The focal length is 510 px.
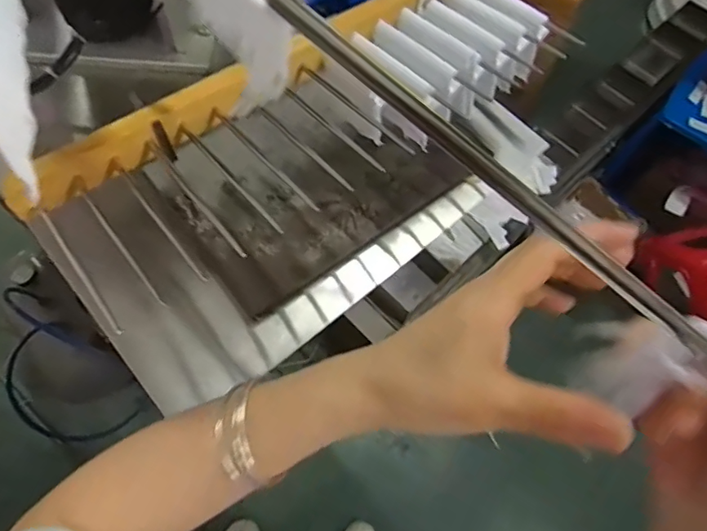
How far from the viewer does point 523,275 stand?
232 millimetres

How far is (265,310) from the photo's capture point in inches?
17.62

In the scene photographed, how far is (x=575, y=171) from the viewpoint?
1564mm

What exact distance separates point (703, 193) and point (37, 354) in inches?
74.84

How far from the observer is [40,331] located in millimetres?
1135

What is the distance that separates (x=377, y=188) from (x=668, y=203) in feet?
4.937

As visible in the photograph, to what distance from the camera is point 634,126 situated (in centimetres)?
160.0

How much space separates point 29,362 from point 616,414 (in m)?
1.258

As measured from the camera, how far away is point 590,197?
5.383 feet

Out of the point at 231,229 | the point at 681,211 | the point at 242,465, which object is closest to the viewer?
the point at 242,465

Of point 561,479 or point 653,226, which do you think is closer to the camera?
point 561,479

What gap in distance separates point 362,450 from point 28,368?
2.738 ft

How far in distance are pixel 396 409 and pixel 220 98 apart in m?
0.281

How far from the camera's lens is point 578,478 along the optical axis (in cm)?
120.0

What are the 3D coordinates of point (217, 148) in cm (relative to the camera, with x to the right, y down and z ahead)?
(-13.7, -11.8, 51.0)

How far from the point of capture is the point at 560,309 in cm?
30.0

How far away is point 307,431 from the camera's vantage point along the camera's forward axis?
266mm

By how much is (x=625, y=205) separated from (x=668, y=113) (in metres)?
0.321

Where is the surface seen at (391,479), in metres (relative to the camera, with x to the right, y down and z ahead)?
(0.100, 0.564, 1.341)

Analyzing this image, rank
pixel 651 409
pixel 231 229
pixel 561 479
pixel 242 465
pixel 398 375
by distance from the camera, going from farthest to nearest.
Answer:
pixel 561 479 > pixel 231 229 > pixel 242 465 > pixel 398 375 > pixel 651 409

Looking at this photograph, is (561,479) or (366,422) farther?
(561,479)

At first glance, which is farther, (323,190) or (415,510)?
(415,510)

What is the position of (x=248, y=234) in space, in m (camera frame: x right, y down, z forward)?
(-0.098, -0.029, 0.475)
